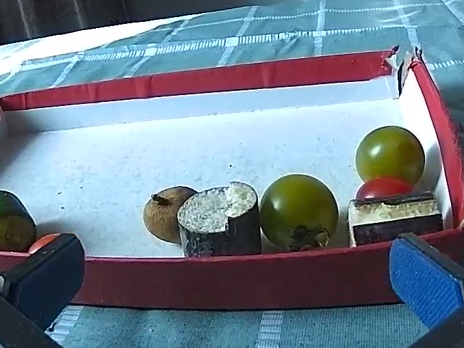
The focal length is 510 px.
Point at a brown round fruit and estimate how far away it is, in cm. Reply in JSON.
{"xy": [161, 212], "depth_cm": 23.2}
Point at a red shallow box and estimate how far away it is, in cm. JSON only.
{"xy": [85, 153], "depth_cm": 33.9}
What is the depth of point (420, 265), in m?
0.11
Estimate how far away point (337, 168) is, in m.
0.28
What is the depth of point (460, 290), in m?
0.09
